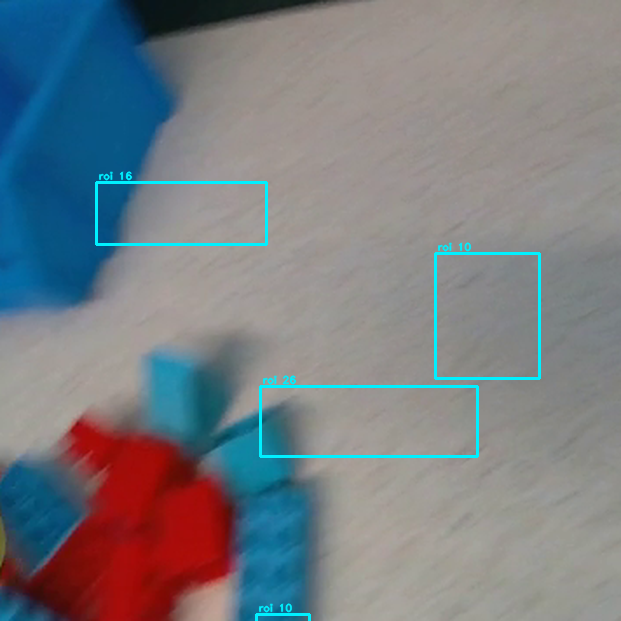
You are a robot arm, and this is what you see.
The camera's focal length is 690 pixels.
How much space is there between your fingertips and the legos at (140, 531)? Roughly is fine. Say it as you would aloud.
Two hundred sixty-seven millimetres.
